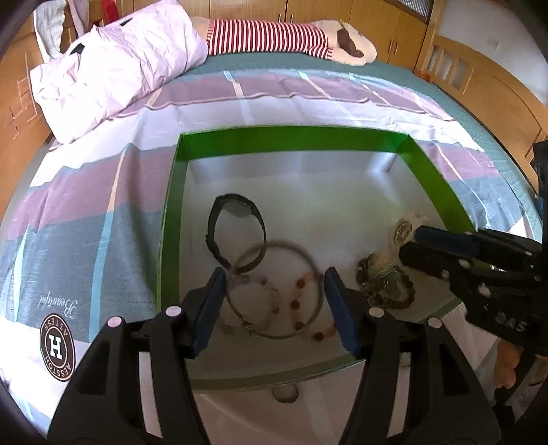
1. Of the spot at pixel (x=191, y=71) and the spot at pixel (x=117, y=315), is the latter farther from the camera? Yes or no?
No.
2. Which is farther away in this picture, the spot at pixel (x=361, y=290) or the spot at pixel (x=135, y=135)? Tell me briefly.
The more distant is the spot at pixel (x=135, y=135).
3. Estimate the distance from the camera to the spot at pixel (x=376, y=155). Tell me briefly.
I'd say 244 millimeters.
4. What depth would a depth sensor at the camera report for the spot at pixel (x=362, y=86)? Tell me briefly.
Its depth is about 503 millimeters.
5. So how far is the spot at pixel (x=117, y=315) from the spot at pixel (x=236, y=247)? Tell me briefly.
Around 138 millimeters.
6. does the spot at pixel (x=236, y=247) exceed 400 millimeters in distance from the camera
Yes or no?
No.
